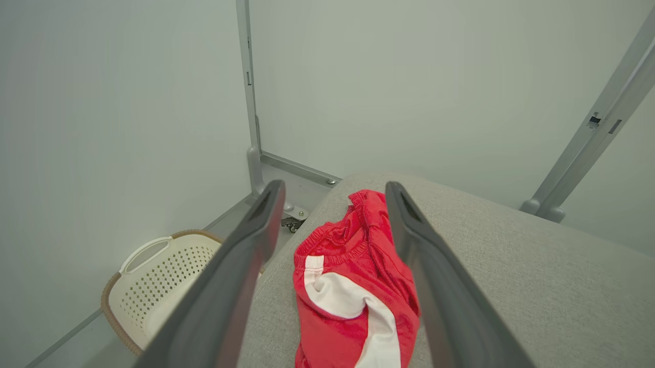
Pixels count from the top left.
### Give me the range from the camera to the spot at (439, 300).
6.2 centimeters

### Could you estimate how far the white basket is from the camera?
54.8 centimeters

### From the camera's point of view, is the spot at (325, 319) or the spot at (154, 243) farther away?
The spot at (154, 243)

